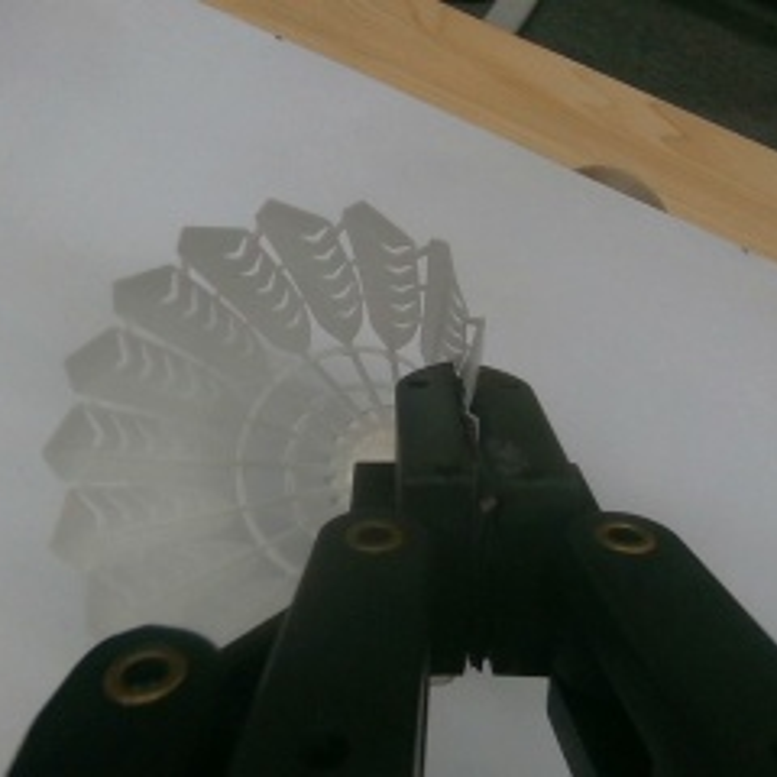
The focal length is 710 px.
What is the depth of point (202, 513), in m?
0.165
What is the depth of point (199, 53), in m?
0.265
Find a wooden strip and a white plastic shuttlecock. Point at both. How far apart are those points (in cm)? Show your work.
Wooden strip: pixel (733, 186), depth ≈ 32.2 cm
White plastic shuttlecock: pixel (270, 331), depth ≈ 16.6 cm
Difference across the image ≈ 20.3 cm
Depth difference = 32.2 - 16.6 = 15.6 cm
Straight-line distance = √(difference across the image² + depth difference²) = √(20.3² + 15.6²) = 25.6 cm
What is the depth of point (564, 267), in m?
0.252
